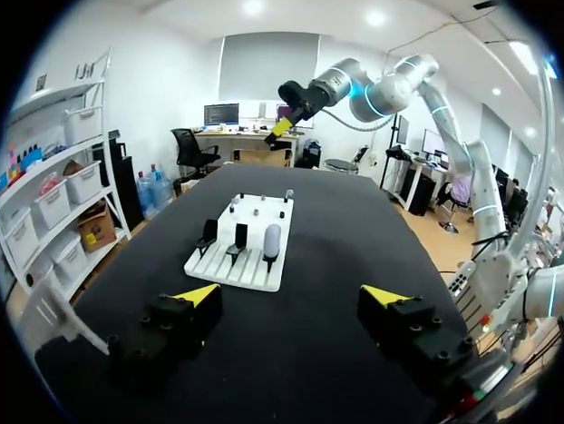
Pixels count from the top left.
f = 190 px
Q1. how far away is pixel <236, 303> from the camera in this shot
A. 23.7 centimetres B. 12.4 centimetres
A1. A

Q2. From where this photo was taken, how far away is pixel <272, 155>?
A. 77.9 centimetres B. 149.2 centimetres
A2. B

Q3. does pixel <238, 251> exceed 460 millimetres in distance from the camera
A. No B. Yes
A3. A

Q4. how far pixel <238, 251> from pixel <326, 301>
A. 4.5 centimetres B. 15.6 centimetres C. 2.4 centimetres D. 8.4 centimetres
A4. B

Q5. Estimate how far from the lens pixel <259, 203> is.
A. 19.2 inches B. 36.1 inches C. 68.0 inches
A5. A

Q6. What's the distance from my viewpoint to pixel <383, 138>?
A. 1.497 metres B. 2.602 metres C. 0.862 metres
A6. B

